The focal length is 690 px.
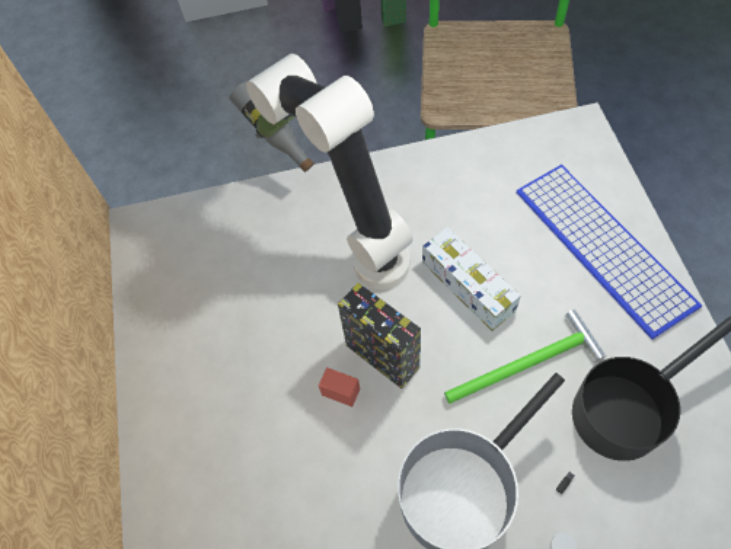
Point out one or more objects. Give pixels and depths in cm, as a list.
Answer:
- box (340,386): 131.5 cm
- keyboard (609,252): 146.8 cm
- pot (463,485): 127.0 cm

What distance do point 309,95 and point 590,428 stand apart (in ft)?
2.523

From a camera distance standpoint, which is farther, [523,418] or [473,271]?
[473,271]

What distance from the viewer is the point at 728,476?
1.256 meters

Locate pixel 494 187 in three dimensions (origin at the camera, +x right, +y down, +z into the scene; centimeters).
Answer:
(29.7, -20.2, 158.5)

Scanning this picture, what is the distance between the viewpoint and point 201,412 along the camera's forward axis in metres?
1.369

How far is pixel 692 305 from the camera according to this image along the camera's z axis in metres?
1.400

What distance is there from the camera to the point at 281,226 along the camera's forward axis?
5.145ft

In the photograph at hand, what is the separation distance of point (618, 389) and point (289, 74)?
864mm

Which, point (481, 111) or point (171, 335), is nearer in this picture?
point (171, 335)

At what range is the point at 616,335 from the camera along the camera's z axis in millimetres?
1396

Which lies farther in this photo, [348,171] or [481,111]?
[481,111]

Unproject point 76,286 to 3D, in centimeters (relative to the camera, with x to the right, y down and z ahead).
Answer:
(-55.3, 2.2, 130.4)

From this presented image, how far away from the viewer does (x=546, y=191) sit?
155.1 centimetres

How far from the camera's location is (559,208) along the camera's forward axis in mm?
1527

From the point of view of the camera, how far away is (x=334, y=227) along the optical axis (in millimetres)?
1558

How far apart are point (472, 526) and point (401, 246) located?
0.540 metres

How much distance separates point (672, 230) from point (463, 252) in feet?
3.773
